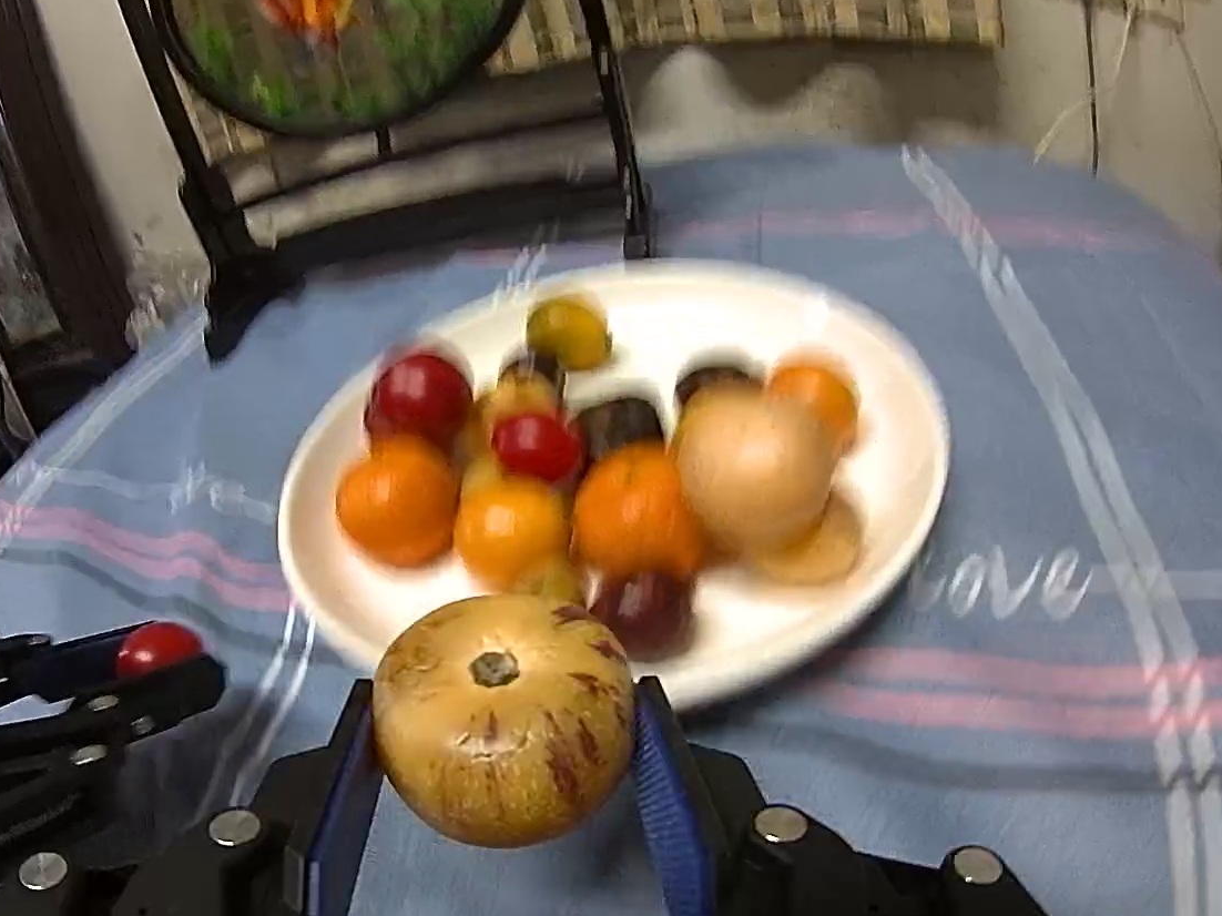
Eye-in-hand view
Input: Jaw opening for the tan fruit seen at <498, 698>? Use a full sentence.
Output: The tan fruit seen at <498, 698> has a width of 4.1 cm.
Input: In this image, which is closer: the tan fruit seen at <498, 698> or the white plate seen at <671, 312>? Use a full sentence.
Output: Comparing how far the tan fruit seen at <498, 698> and the white plate seen at <671, 312> are from the camera, the nearer is the tan fruit.
Input: Report the point-to-point distance between the white plate seen at <671, 312> and the tan fruit seen at <498, 698>. Use a full sentence.
Output: The 3D distance between the white plate seen at <671, 312> and the tan fruit seen at <498, 698> comes to 27.2 cm.
